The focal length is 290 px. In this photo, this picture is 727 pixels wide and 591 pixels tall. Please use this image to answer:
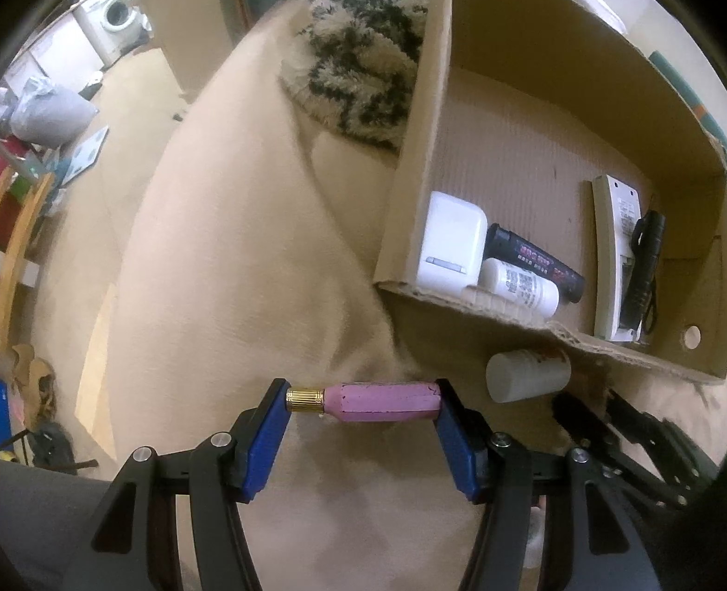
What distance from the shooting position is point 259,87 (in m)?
0.17

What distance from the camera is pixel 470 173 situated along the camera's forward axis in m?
0.15

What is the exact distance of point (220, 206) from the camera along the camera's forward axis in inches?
5.86

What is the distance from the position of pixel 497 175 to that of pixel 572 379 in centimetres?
13.4

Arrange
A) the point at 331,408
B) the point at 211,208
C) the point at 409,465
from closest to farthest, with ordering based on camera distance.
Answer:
the point at 331,408
the point at 409,465
the point at 211,208

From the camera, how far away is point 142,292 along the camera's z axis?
0.14m

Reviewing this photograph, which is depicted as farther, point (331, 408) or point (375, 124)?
point (375, 124)

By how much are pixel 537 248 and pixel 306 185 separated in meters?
0.14

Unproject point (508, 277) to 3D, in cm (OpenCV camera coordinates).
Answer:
(7.2, -1.0, 12.8)

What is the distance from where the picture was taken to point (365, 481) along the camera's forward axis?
0.12 meters

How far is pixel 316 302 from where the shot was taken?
0.14 meters

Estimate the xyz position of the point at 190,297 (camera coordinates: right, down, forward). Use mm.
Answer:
(-95, 0, 136)

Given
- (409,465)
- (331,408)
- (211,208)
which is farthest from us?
(211,208)

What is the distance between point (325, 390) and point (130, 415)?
13.1cm

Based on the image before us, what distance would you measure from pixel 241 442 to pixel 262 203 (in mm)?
126

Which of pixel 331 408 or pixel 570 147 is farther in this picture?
pixel 570 147

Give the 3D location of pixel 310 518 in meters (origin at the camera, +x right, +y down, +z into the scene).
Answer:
(-0.028, 0.115, 0.113)

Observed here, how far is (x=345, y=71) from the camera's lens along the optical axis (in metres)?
0.14

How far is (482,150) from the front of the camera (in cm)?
14.9

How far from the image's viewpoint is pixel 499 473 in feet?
0.19

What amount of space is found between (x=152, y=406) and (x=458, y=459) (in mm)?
157

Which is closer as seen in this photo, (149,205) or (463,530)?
(463,530)

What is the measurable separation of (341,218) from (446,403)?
0.11 meters
